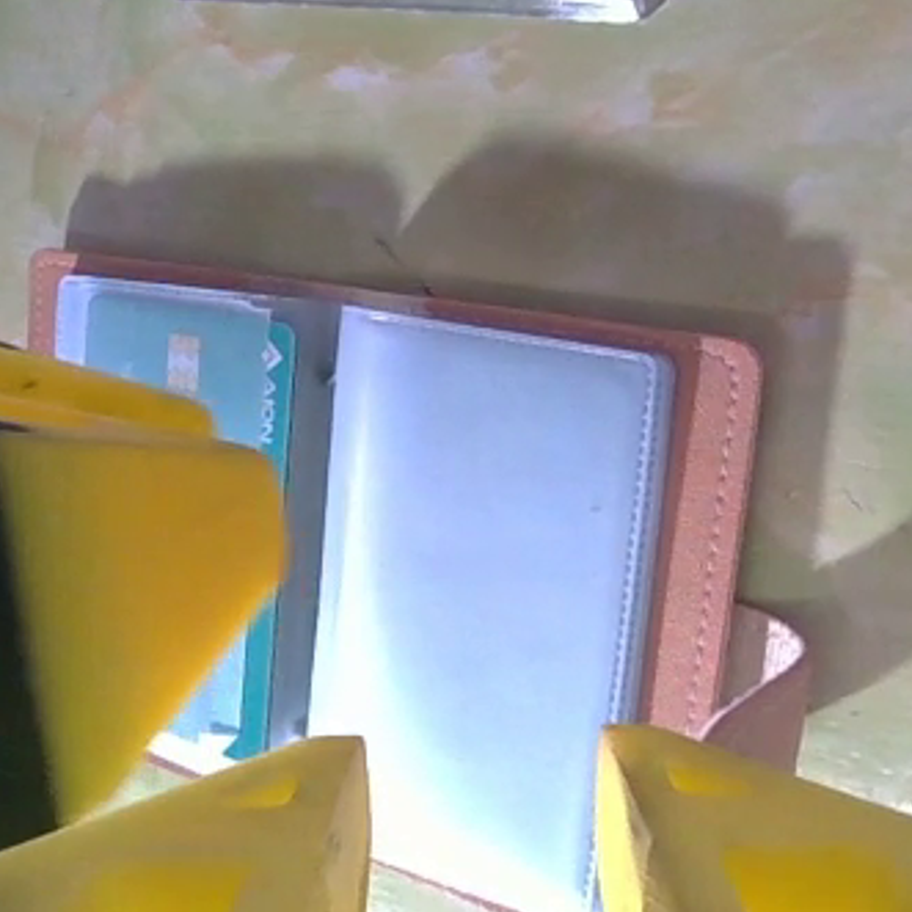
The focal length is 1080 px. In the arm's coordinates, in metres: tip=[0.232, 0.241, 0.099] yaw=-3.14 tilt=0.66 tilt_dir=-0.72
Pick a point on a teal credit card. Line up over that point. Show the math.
Teal credit card: pixel (208, 348)
Spot straight below the gripper: (751, 589)
Error right in the picture: about -0.099 m
Error up in the picture: about 0.039 m
Picture right, in the arm's axes = (cos(yaw), sin(yaw)) = (cos(-3.14), sin(-3.14)) = (-1.000, -0.002)
Picture up, in the arm's axes = (-sin(yaw), cos(yaw)) = (0.002, -1.000)
Move = error right * picture right + error up * picture up = -0.099 * (-1.000, -0.002) + 0.039 * (0.002, -1.000) = (0.099, -0.039) m
Goal = tip + move = (0.232, 0.241) + (0.099, -0.039) = (0.331, 0.202) m
Distance to move = sqrt(0.099^2 + (-0.039)^2) = 0.106 m
Lined up already (within 0.02 m)? 0.106 >= 0.02, so no
